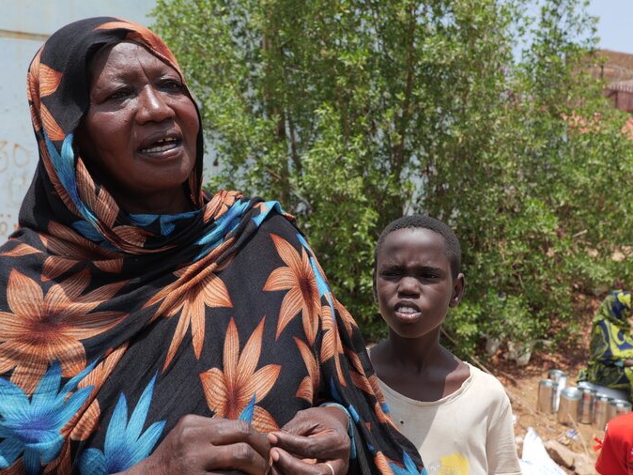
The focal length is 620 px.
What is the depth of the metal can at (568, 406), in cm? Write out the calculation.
Endpoints: (571, 386), (567, 425)
Real span ≈ 33.0 cm
Span in the image = √((571 − 567)² + (425 − 386)²) = 39 px
Depth = focal length × real span ÷ span in the image = 620 × 33.0 ÷ 39 = 524.6 cm
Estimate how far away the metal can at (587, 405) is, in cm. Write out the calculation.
Endpoints: (586, 387), (587, 424)
Real span ≈ 30.9 cm
Span in the image = √((587 − 586)² + (424 − 387)²) = 37 px
Depth = focal length × real span ÷ span in the image = 620 × 30.9 ÷ 37 = 517.8 cm
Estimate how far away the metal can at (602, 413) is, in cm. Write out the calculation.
Endpoints: (607, 394), (599, 429)
Real span ≈ 29.3 cm
Span in the image = √((607 − 599)² + (429 − 394)²) = 36 px
Depth = focal length × real span ÷ span in the image = 620 × 29.3 ÷ 36 = 504.6 cm
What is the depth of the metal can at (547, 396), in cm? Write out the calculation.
Endpoints: (546, 378), (545, 413)
Real span ≈ 30.4 cm
Span in the image = √((546 − 545)² + (413 − 378)²) = 35 px
Depth = focal length × real span ÷ span in the image = 620 × 30.4 ÷ 35 = 538.5 cm
